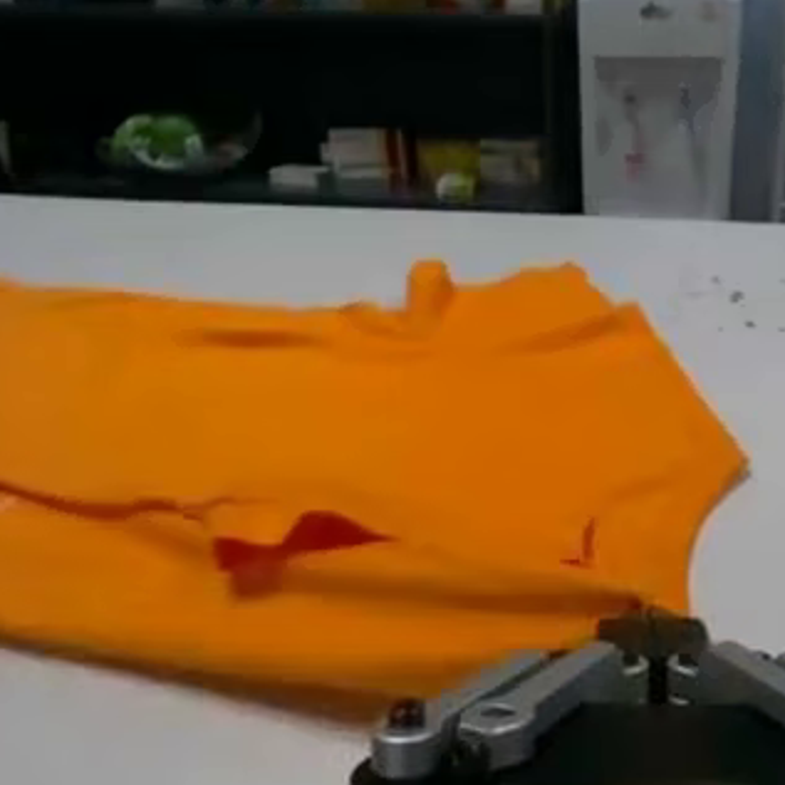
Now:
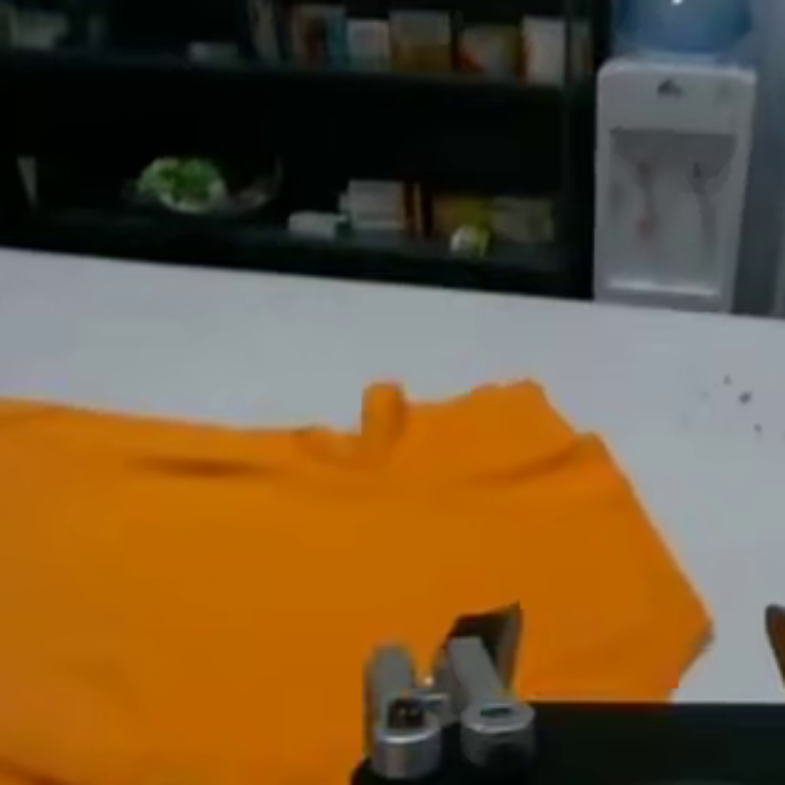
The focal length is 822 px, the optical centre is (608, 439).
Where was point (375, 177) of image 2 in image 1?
[355, 124]
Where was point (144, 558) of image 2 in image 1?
[118, 471]
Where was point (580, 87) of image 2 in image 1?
[561, 16]
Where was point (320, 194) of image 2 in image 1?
[300, 149]
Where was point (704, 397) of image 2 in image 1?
[698, 298]
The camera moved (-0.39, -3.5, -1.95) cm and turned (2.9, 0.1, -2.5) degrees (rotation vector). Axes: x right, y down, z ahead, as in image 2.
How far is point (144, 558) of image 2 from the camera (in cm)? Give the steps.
Match in image 1: (118, 471)
Lens distortion: small
Without the rotation = (118, 471) rotated by (-2.9, -0.1, 2.5) degrees = (113, 491)
Parallax in y = 491 − 558 = -67 px
Pixels from centre = 491 − 439 = 52 px
Depth = (focal length × move down − pixels from centre × move ahead) ÷ parallax = (822 × (-3.5) − 52 × (-1.95)) ÷ (-67) = (-2877 − (-101.4)) ÷ (-67) = -2775.6 ÷ (-67) = 41.4 cm
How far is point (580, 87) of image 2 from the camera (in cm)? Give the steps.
Match in image 1: (561, 16)
Lens distortion: small
Without the rotation = (561, 16) rotated by (-2.9, -0.1, 2.5) degrees = (578, 66)
Parallax in y = 66 − 87 = -21 px
Pixels from centre = 66 − 439 = -373 px
Depth = (focal length × move down − pixels from centre × move ahead) ÷ parallax = (822 × (-3.5) − (-373) × (-1.95)) ÷ (-21) = (-2877 − 727.35) ÷ (-21) = -3604.35 ÷ (-21) = 171.6 cm
